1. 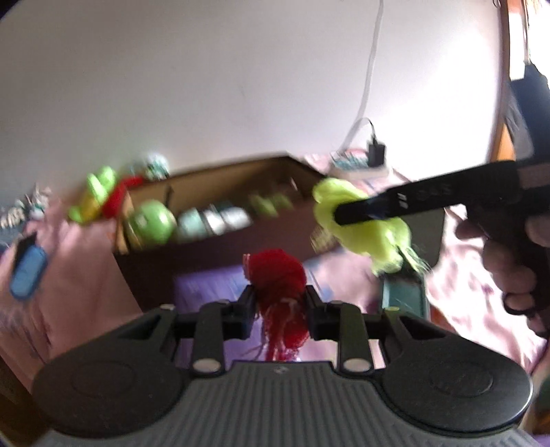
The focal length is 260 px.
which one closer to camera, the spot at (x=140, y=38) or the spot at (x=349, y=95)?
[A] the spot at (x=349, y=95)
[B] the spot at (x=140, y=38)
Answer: B
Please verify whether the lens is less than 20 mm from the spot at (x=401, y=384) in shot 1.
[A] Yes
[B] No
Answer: B
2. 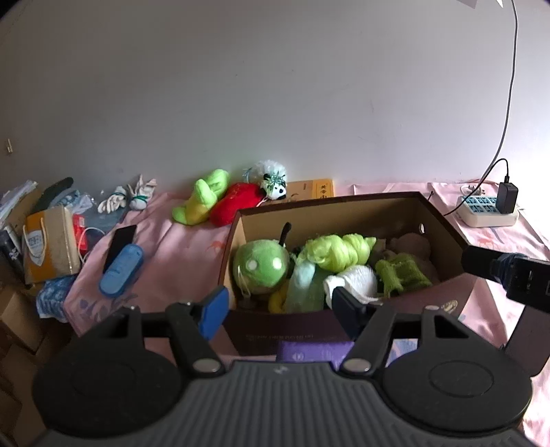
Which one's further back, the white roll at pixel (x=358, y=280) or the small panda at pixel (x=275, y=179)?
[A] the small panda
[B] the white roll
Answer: A
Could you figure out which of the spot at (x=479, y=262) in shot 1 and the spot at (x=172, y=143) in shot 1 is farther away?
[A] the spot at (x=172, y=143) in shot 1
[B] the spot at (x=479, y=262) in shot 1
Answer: A
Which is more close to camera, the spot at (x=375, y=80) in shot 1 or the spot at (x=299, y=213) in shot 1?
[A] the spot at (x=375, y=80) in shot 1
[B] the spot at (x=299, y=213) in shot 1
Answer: B
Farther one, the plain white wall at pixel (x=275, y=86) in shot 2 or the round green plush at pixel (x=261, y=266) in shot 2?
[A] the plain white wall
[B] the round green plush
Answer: A
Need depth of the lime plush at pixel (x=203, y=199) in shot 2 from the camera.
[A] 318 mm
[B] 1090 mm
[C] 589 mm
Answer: C
